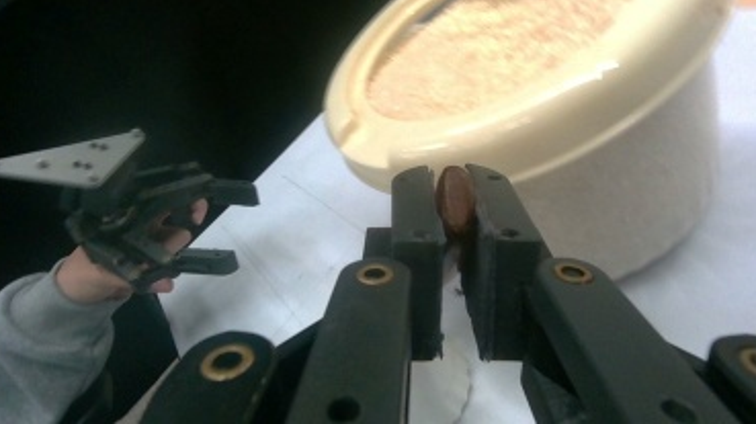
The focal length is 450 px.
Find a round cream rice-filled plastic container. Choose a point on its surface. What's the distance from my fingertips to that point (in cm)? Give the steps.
Where the fingertips would meet: pixel (442, 203), depth ≈ 11.2 cm
Round cream rice-filled plastic container: pixel (580, 103), depth ≈ 14.9 cm
Forward = object depth - fingertip depth = 14.9 - 11.2 = 3.7 cm
Right of the fingertips ≈ 4.9 cm
Down from the fingertips ≈ -3.1 cm
Straight-line distance = √(forward² + right² + down²) = √(3.7² + 4.9² + (-3.1)²) = 6.9 cm
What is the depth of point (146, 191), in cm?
36.9
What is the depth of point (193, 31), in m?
1.100
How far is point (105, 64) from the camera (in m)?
1.010
